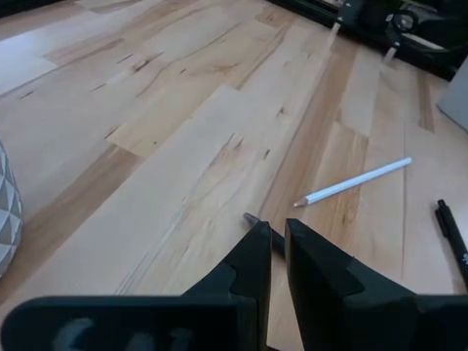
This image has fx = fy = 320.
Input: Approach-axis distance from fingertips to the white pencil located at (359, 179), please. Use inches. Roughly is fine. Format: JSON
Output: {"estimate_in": 7}
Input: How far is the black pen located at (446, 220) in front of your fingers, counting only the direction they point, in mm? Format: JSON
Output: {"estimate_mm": 166}
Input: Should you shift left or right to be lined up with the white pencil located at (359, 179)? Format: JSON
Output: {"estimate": "right"}
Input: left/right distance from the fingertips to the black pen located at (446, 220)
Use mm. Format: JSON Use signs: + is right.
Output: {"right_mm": 175}
